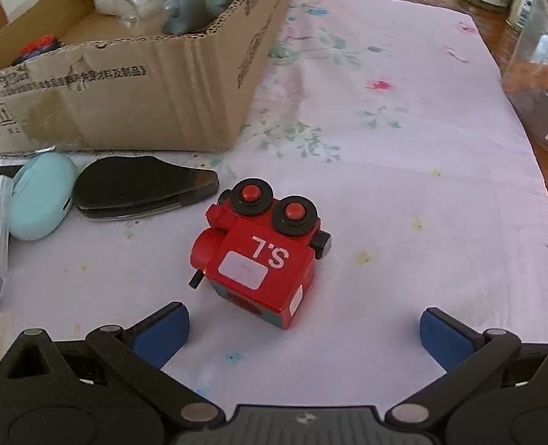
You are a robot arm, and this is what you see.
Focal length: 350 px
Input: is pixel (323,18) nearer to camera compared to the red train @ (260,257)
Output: No.
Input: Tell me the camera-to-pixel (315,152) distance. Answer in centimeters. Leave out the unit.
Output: 20.0
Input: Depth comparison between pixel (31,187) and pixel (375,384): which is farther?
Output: pixel (31,187)
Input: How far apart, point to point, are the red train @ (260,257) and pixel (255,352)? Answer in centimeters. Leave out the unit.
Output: 4.1
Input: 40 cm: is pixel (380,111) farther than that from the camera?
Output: No.
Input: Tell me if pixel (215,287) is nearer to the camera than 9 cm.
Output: No.
